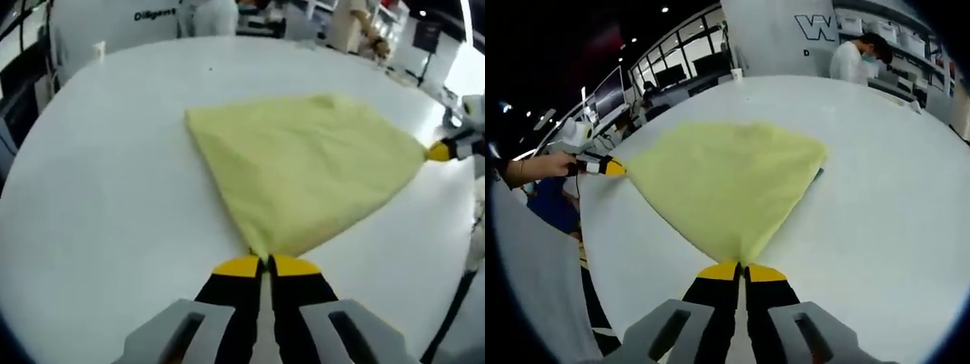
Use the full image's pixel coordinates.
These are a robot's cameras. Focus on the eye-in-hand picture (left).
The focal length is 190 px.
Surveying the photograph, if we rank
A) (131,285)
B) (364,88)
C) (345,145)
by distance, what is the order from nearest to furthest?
(131,285)
(345,145)
(364,88)

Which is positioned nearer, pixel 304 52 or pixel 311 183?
pixel 311 183

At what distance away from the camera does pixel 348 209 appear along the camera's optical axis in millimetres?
169

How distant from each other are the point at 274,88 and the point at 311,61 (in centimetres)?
40.8

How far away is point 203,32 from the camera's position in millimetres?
943

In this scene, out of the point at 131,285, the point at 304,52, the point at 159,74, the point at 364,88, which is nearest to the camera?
the point at 131,285

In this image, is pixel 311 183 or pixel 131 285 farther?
pixel 311 183

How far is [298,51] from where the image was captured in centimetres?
73.7

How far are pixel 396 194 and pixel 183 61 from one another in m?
0.58

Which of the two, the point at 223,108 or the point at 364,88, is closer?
the point at 223,108

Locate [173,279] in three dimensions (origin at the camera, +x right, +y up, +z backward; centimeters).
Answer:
(-5.5, -7.5, -12.9)

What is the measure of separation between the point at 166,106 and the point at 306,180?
248 mm

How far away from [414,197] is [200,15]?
1413 millimetres

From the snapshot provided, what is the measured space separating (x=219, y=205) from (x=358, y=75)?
81.1 centimetres

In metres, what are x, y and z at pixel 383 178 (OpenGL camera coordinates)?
(0.186, 0.002, -0.206)

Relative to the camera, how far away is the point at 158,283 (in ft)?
0.41

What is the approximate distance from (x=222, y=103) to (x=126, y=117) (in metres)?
0.16

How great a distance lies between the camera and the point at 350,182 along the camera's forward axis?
196 mm

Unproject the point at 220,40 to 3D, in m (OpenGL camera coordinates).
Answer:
(-0.123, 0.668, -0.733)

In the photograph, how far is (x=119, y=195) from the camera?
171 mm

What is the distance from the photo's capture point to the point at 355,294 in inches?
4.80

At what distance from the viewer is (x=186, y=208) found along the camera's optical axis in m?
0.17

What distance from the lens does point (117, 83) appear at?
357 mm
